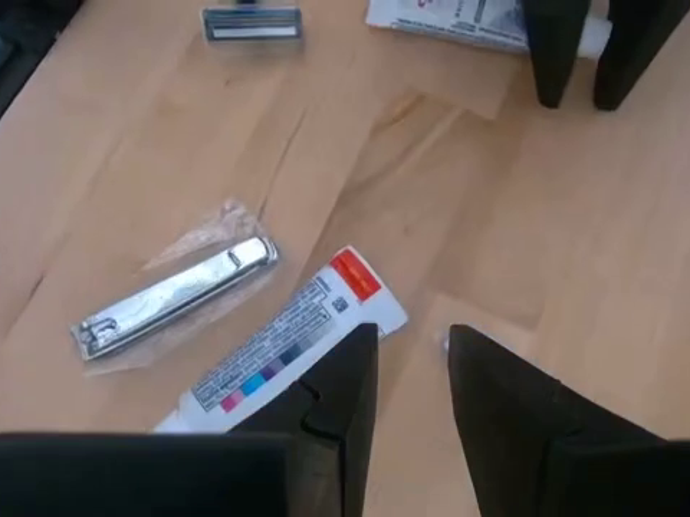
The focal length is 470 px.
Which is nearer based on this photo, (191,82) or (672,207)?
(672,207)

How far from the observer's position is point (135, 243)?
0.19m

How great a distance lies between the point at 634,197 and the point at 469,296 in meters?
0.08

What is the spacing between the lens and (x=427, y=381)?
0.569ft

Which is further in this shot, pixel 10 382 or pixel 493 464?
pixel 10 382

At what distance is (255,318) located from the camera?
0.18m

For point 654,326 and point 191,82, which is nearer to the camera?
point 654,326

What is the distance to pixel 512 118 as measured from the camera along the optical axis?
196 millimetres

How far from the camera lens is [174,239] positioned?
193 millimetres

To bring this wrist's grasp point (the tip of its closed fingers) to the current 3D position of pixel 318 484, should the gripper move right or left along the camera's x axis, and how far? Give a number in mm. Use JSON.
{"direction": "left", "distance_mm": 21}

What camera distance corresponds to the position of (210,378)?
6.35 inches

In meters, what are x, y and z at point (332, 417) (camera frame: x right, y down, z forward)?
(-0.002, 0.021, 0.063)

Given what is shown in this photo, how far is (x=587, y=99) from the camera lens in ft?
0.64

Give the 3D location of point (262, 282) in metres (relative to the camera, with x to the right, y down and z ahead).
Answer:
(-0.032, 0.009, 0.186)

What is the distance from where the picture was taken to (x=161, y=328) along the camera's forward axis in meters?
0.18

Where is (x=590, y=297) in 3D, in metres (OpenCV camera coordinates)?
(0.096, 0.016, 0.176)

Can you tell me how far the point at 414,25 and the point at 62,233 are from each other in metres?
0.17

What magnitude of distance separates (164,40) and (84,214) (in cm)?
8.6

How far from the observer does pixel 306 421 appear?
0.06m

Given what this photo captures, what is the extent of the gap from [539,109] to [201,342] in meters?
0.17

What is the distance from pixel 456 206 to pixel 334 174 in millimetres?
52

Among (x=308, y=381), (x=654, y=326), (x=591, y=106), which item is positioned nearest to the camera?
(x=308, y=381)

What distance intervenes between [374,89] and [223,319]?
0.12 meters

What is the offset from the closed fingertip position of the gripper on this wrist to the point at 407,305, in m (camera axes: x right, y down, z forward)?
(0.006, -0.001, 0.073)

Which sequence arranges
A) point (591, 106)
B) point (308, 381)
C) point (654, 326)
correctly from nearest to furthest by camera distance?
point (308, 381) < point (654, 326) < point (591, 106)

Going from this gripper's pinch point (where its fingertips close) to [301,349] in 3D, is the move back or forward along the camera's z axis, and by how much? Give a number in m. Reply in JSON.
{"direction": "forward", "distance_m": 0.058}

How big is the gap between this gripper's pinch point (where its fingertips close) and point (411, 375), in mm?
71
